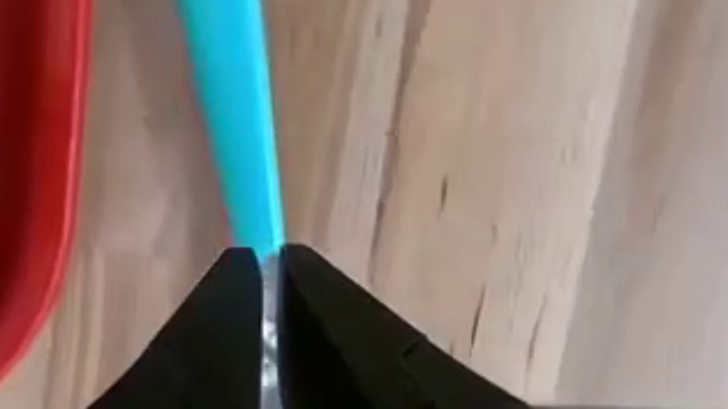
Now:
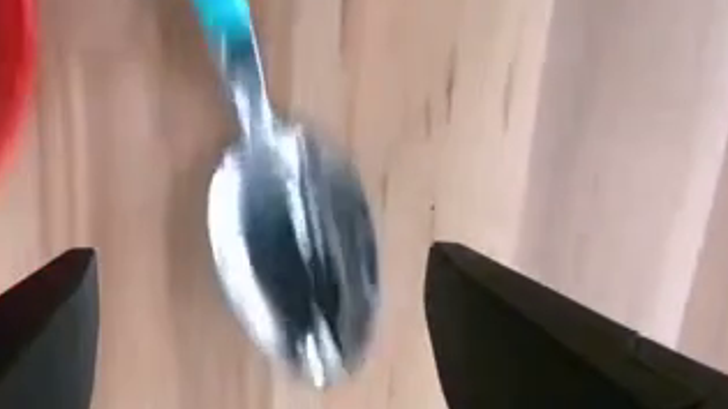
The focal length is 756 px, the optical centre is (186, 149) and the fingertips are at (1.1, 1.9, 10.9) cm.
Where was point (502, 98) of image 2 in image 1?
[527, 345]
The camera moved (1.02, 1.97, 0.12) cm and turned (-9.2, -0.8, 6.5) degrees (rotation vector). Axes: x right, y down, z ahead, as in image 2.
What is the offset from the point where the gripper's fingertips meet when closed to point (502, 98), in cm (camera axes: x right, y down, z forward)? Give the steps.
Match in image 1: (527, 345)
Lens distortion: small
With the camera's turn undone = (527, 345) rotated by (9.2, 0.8, -6.5) degrees = (544, 181)
Parallax in y = 181 - 98 = 83 px
Pixels from centre = 181 - 149 = 32 px
Depth = (focal length * move down - pixels from centre * move ahead) / parallax = (756 * 1.97 - 32 * 0.12) / 83 = (1489.32 - 3.84) / 83 = 1485.48 / 83 = 17.9 cm
Right of the camera = (x - centre x) * depth / focal length = (502 - 186) * 17.9 / 756 = 7.5 cm
Down from the camera = (y - centre y) * depth / focal length = (98 - 149) * 17.9 / 756 = -1.2 cm
From the fingertips = (right, down, depth) - fingertips = (7.5, -1.2, 17.9) - (1.1, 1.9, 10.9) = (6.4, -3.1, 7.0) cm
If I closed now, would that point be between the fingertips? no
